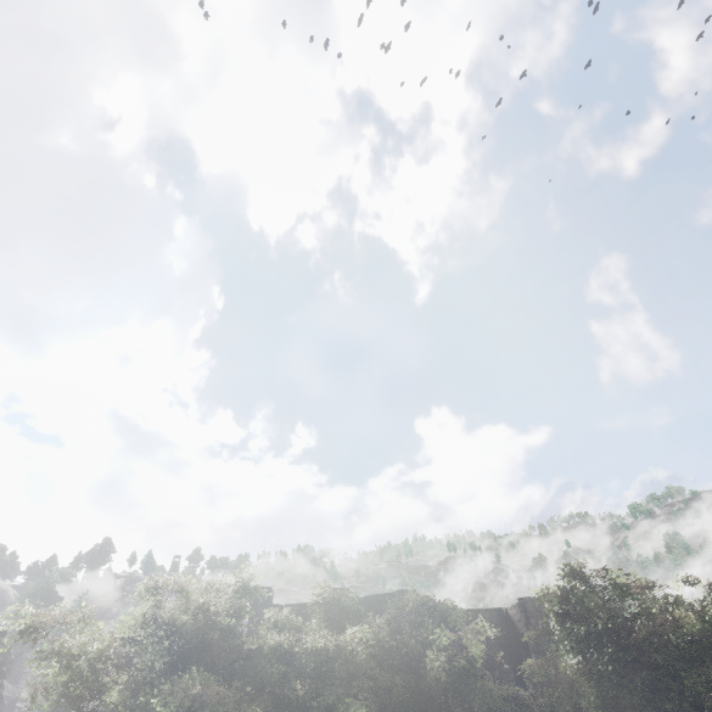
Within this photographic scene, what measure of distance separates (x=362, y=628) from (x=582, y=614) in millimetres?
9616

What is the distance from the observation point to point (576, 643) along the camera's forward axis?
1825 cm

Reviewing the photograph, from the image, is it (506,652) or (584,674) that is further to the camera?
(506,652)

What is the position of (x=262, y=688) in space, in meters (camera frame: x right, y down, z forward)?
(-3.29, 11.64, 13.18)

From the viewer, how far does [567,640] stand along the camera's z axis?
54.1 ft

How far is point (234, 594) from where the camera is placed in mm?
14000

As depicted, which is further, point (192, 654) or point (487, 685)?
point (487, 685)

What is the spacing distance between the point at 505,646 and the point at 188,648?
2865cm

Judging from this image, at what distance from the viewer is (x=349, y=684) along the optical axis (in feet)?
41.6

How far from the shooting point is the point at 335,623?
17182mm

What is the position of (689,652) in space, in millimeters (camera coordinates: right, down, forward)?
(12147, 11057, 14574)

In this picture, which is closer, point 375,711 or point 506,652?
point 375,711

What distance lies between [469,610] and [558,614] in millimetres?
18199

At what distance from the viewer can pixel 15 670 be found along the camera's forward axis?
44.7 meters

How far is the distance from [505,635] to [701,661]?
857 inches

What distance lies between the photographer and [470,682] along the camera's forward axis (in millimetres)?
14581

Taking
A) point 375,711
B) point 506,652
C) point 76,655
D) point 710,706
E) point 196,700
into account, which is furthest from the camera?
point 506,652

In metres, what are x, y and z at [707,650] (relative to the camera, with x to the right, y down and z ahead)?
(12.63, 10.81, 14.39)

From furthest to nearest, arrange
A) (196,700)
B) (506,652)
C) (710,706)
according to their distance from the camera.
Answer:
1. (506,652)
2. (710,706)
3. (196,700)

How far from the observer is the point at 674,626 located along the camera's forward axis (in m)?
13.4

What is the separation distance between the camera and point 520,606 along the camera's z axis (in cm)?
2900

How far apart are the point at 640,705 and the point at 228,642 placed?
1623cm

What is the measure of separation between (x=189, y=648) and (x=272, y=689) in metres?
3.14
